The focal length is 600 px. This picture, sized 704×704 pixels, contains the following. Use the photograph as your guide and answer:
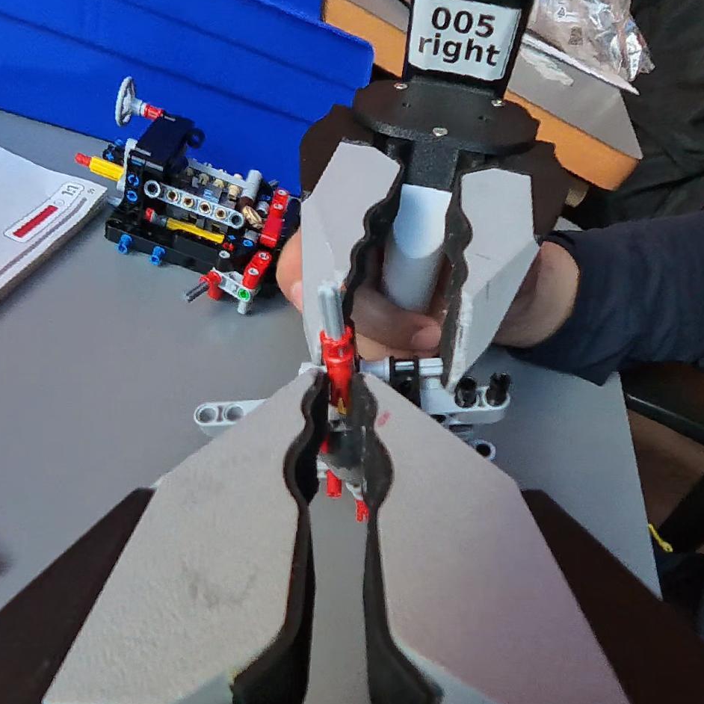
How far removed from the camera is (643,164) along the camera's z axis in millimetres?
979

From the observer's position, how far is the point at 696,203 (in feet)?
3.287

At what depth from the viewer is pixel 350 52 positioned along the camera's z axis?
0.343 meters

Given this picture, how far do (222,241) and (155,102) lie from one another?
0.109 meters

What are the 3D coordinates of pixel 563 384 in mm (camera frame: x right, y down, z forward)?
(132, 23, 379)

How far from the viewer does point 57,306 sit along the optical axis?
263mm

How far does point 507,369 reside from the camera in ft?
1.201

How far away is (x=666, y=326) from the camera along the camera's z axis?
38.4 centimetres

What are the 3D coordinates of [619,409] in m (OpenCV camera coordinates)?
(0.170, 0.040, 0.384)

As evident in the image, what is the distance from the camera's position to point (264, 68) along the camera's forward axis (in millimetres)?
345

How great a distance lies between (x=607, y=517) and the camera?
1.007 feet

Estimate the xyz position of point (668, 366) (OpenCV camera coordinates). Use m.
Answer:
(0.256, 0.016, 0.495)

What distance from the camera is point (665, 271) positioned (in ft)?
1.246

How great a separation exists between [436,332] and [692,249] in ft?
0.708
